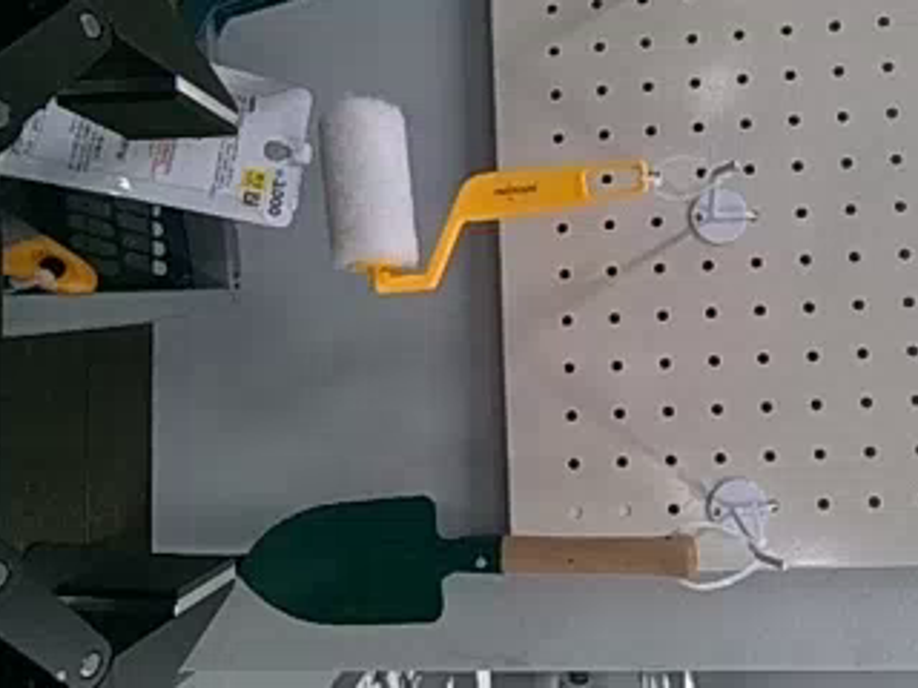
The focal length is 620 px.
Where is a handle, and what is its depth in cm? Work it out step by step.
Location: (661, 557)
Opposite edges: (503, 557), (695, 557)
Size in the image = 695 - 503 = 192 px
Physical size ≈ 8.8 cm
Depth = focal length * physical size / size in the image = 620 * 8.8 / 192 = 28.4 cm
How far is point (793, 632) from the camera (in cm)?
39.5
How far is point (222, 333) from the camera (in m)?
0.442
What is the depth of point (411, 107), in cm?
43.7
